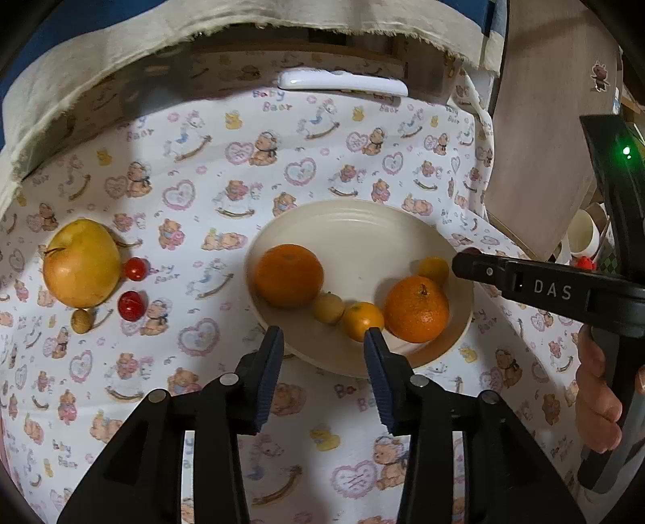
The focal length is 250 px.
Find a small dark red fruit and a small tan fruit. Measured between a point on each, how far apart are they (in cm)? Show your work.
Small dark red fruit: pixel (131, 306), depth: about 16.5 cm
Small tan fruit: pixel (327, 306), depth: about 17.7 cm
Offset in the image plane: about 16.8 cm
Depth offset = 17.7 - 16.5 = 1.2 cm
Distance = sqrt(offset in the image plane^2 + depth offset^2) = sqrt(16.8^2 + 1.2^2) = 16.8 cm
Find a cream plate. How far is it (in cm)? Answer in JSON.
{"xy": [368, 246], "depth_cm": 24.6}
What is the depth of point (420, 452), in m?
0.045
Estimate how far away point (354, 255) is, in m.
0.236
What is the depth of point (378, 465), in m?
0.116
